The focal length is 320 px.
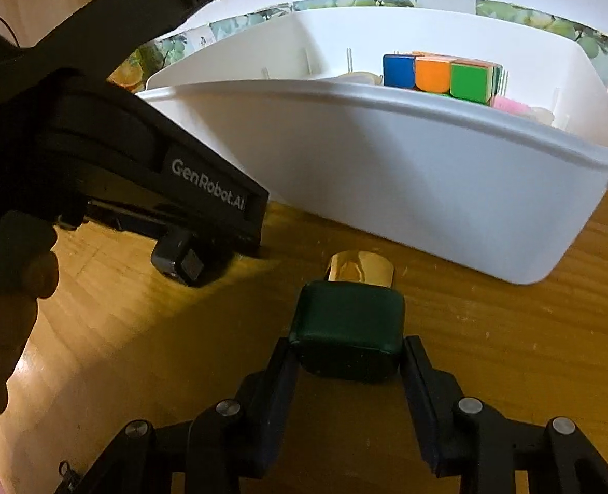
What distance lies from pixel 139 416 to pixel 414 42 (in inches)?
14.90

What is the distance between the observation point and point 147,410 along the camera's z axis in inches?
5.05

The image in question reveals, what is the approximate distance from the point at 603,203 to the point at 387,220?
6.49 inches

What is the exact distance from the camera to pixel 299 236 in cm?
18.0

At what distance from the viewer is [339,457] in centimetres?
10.1

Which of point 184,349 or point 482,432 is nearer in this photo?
point 482,432

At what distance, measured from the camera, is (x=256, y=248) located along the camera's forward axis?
17.6 centimetres

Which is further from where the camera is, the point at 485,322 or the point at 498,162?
the point at 485,322

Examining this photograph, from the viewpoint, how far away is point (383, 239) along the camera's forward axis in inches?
6.50

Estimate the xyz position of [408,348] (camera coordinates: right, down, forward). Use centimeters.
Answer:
(3.4, 3.3, 9.7)

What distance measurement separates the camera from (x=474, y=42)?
228 millimetres

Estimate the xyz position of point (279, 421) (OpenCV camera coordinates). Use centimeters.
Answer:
(-0.8, 4.6, 7.7)

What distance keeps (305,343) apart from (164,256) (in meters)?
0.10

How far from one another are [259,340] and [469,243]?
10.4cm

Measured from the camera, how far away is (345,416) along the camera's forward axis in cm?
11.1

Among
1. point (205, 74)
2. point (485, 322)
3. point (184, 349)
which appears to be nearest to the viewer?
point (485, 322)

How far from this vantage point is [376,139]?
11.5cm
